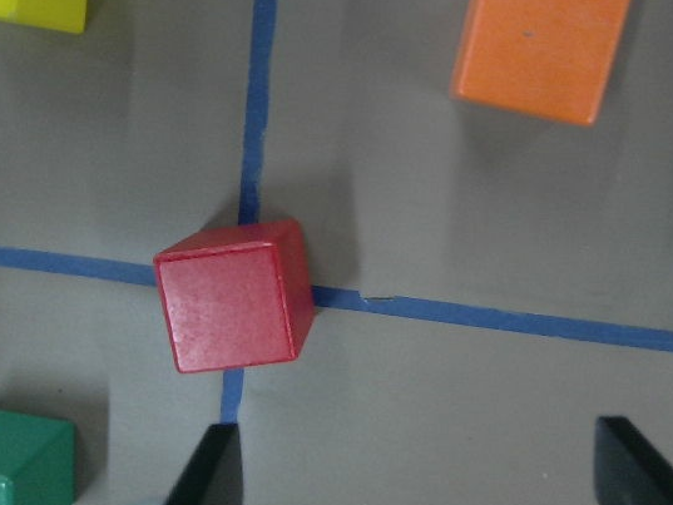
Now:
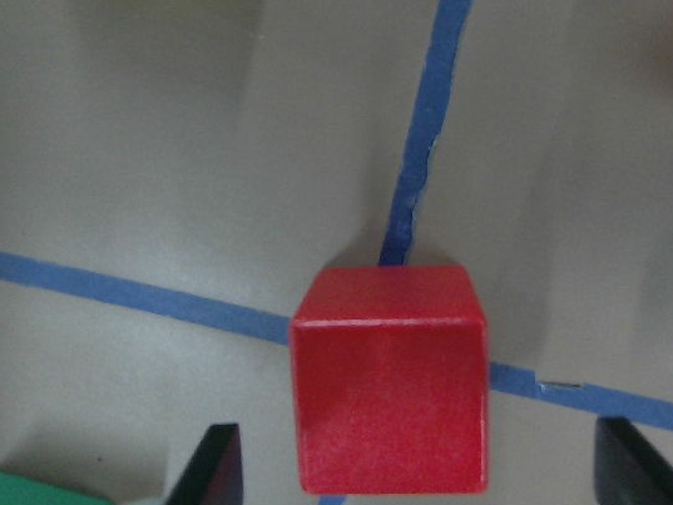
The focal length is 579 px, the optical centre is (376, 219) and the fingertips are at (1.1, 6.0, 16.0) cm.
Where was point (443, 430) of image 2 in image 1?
[263, 321]
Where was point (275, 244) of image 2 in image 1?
[163, 217]
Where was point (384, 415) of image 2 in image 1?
[223, 315]
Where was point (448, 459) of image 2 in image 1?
[269, 340]
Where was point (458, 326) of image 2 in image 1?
[263, 248]
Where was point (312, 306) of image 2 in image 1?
[173, 248]
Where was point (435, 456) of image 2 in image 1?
[260, 339]
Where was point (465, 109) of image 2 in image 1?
[281, 109]
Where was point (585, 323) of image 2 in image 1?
[388, 252]
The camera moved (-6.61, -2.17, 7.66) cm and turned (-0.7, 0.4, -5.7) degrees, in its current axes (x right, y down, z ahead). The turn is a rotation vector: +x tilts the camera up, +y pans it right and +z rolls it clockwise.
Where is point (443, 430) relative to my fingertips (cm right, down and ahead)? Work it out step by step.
In image 1: (263, 321)
Lens distortion: small
With the camera's turn undone = (263, 321) rotated by (0.7, -0.4, 5.7) degrees = (250, 302)
Disparity in x = 250 − 443 = -193 px
Pixels from centre = 250 − 376 = -126 px
Depth = (focal length × move right − pixels from centre × move ahead) ÷ disparity = (579 × (-6.61) − (-126) × 7.66) ÷ (-193) = (-3827.19 − (-965.16)) ÷ (-193) = -2862.03 ÷ (-193) = 14.8 cm
Right of the camera = (x − centre x) × depth ÷ focal length = (443 − 376) × 14.8 ÷ 579 = 1.7 cm
Down from the camera = (y − centre y) × depth ÷ focal length = (430 − 219) × 14.8 ÷ 579 = 5.4 cm
Offset = (right, down, depth) − fingertips = (1.7, 5.4, 14.8) − (1.1, 6.0, 16.0) = (0.6, -0.6, -1.2) cm
Would the fingertips close on that exact spot? yes
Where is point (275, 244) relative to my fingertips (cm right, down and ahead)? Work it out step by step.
In image 1: (163, 217)
Lens distortion: small
With the camera's turn undone = (163, 217) rotated by (0.7, -0.4, 5.7) degrees = (160, 189)
Disparity in x = 160 − 275 = -115 px
Pixels from centre = 160 − 376 = -216 px
Depth = (focal length × move right − pixels from centre × move ahead) ÷ disparity = (579 × (-6.61) − (-216) × 7.66) ÷ (-115) = (-3827.19 − (-1654.56)) ÷ (-115) = -2172.63 ÷ (-115) = 18.9 cm
Right of the camera = (x − centre x) × depth ÷ focal length = (275 − 376) × 18.9 ÷ 579 = -3.3 cm
Down from the camera = (y − centre y) × depth ÷ focal length = (244 − 219) × 18.9 ÷ 579 = 0.8 cm
Offset = (right, down, depth) − fingertips = (-3.3, 0.8, 18.9) − (1.1, 6.0, 16.0) = (-4.4, -5.2, 2.9) cm
Would the fingertips close on that exact spot? no
